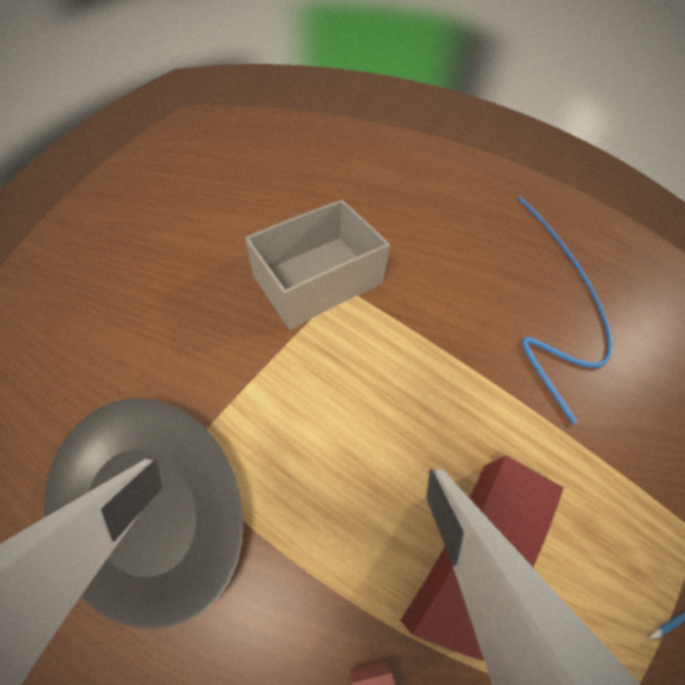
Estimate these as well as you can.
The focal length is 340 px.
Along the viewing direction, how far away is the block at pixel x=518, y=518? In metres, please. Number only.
0.181
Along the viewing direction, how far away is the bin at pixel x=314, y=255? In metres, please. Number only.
0.329
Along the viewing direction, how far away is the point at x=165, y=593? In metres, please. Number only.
0.166
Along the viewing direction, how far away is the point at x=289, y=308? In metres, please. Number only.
0.263
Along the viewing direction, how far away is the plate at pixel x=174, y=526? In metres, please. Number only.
0.197
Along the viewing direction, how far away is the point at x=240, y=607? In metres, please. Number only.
0.176
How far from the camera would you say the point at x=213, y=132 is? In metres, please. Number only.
0.481
